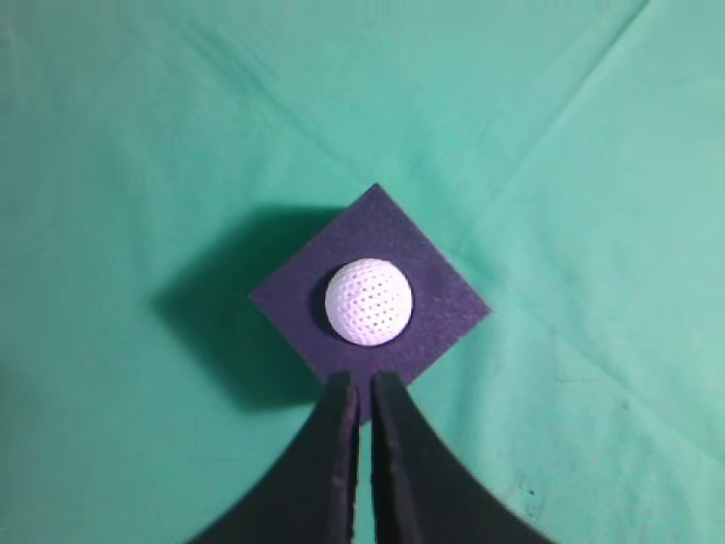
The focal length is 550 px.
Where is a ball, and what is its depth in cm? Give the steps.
Position in the image: (368, 302)
Edges: (369, 258), (369, 346)
Apparent size = 346 − 258 = 88 px
Real size ≈ 4.1 cm
Distance from the camera = focal length × real size ÷ apparent size = 550 × 4.1 ÷ 88 = 25.6 cm
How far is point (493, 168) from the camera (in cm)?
35.2
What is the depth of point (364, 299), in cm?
25.6
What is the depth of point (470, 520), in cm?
6.7
